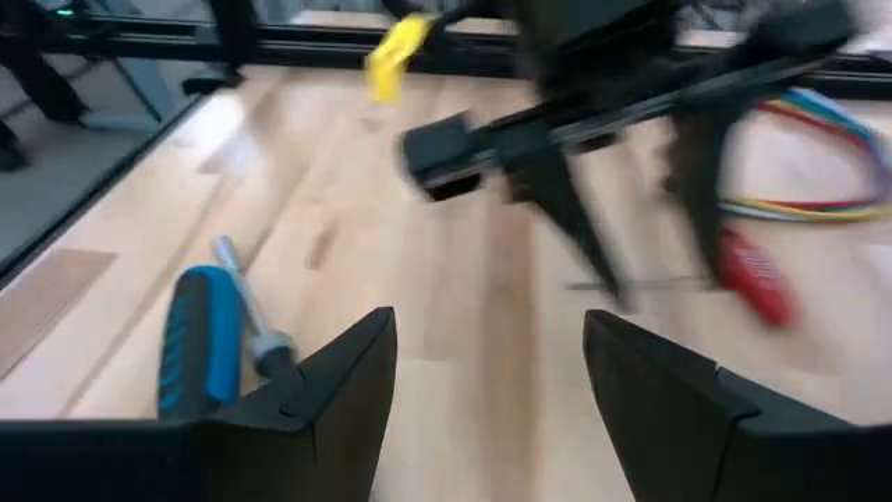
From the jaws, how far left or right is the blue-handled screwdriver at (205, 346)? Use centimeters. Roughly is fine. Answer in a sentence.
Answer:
The TCP must translate sideways to align with the blue-handled screwdriver at (205, 346), by 12 cm to the left.
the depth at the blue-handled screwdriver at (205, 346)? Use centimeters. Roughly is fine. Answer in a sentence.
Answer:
The camera is separated from the blue-handled screwdriver at (205, 346) by 20 cm.
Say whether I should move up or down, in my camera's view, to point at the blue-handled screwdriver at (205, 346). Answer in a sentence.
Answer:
In the camera picture, the vertical way to aim at the blue-handled screwdriver at (205, 346) is down.
